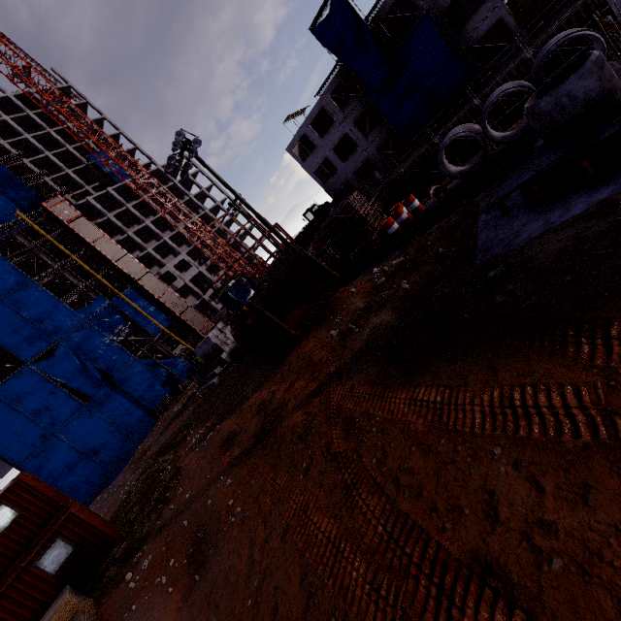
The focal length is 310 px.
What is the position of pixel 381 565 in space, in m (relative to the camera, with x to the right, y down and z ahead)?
(0.87, 3.11, 3.79)

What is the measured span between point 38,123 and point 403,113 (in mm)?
64101

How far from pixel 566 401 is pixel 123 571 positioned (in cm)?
1425

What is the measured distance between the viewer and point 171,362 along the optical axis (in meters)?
45.9

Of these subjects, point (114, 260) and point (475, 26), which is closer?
point (475, 26)

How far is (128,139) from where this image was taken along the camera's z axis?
65.0 meters

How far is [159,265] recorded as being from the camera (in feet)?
189

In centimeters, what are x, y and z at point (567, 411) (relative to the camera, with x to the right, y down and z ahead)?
(281, 111, 340)

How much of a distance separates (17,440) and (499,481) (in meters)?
47.2

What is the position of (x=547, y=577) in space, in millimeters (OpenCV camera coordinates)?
(2022, 2278, 2646)

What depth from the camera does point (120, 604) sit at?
910 centimetres

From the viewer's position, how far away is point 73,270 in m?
46.3

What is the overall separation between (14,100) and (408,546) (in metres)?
83.4

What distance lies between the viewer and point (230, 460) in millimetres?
10305

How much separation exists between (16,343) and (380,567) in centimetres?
4888

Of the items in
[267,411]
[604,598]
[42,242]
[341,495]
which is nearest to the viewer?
[604,598]

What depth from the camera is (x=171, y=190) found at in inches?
2520

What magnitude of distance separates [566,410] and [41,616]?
18.2 metres

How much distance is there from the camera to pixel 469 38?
28234 mm

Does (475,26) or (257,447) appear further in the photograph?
(475,26)

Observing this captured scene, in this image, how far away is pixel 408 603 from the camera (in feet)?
10.8

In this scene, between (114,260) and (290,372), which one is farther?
(114,260)

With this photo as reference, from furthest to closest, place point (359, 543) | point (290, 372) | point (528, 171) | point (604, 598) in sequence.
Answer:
point (290, 372)
point (528, 171)
point (359, 543)
point (604, 598)
